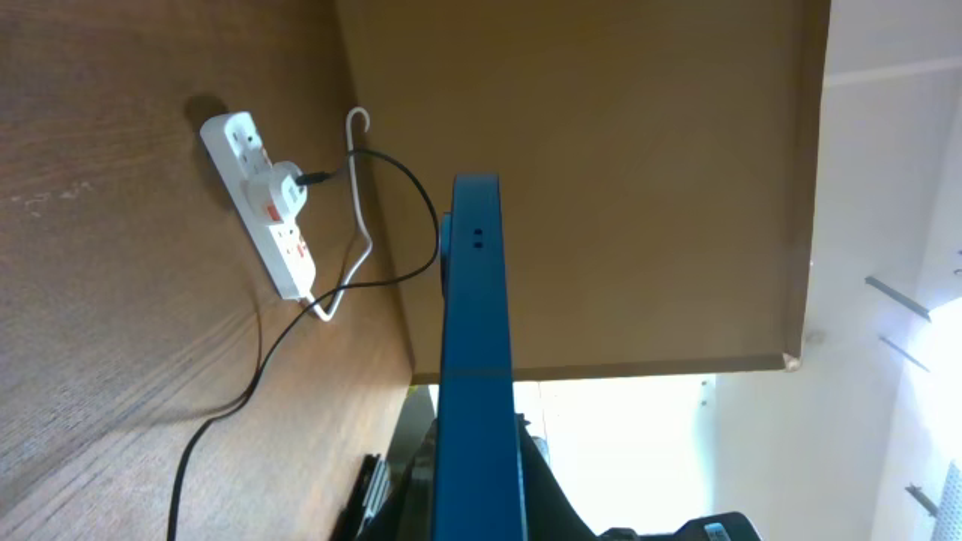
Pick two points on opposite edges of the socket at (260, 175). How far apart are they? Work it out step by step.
Real size ≈ 19.9 cm
Edges: (231, 115), (312, 280)
Apparent size = √((312 - 231)² + (280 - 115)²) = 184 px
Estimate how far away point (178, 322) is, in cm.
39.1
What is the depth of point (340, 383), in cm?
68.2
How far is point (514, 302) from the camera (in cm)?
99.6
